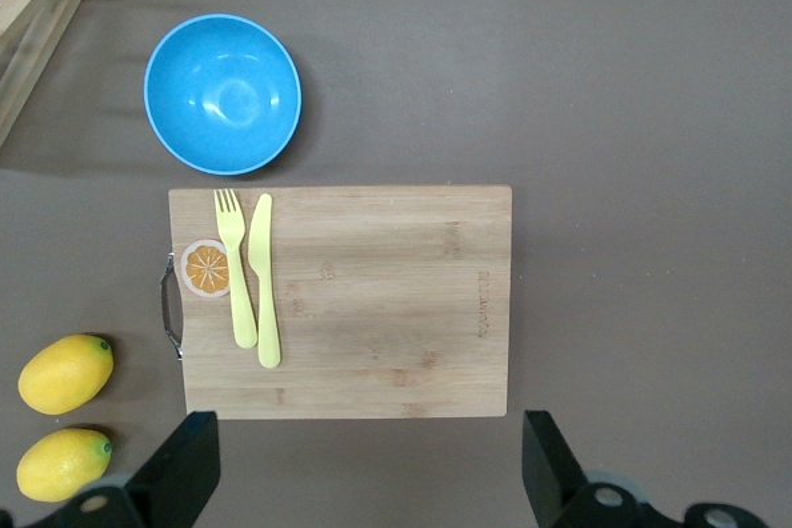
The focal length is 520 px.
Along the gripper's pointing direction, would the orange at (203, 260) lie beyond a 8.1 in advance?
Yep

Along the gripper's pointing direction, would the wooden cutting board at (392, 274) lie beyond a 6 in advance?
Yep

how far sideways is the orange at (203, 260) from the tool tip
18.4 cm to the left

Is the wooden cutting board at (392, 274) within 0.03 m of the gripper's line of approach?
Yep

